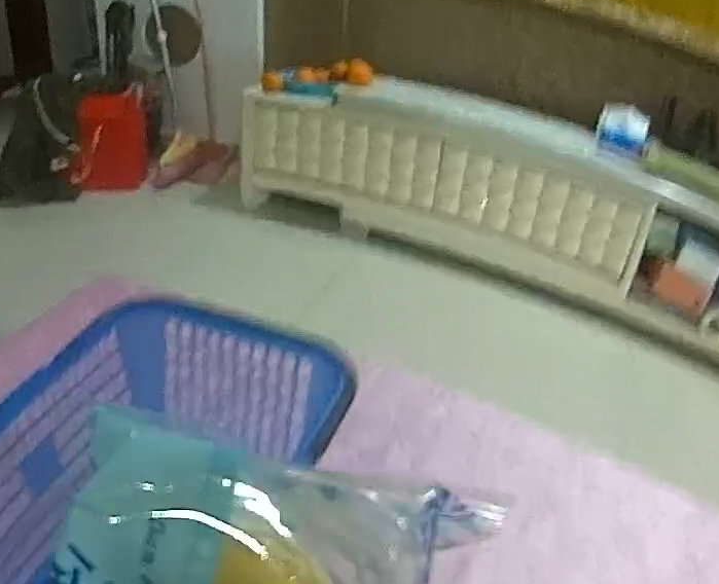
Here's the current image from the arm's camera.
1. The spot at (x=512, y=373) is less than 2 m from camera, true? Return JSON.
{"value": true}
2. Let me know the depth of the spot at (x=546, y=117). Measure in m. Return JSON.
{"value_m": 1.70}
3. Please report the distance between the lens and the spot at (x=504, y=115). Measure in m. Return JSON.
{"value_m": 1.63}
4. Which is farther away in this picture, the spot at (x=507, y=242) or the spot at (x=47, y=511)? Return JSON.
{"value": "spot at (x=507, y=242)"}
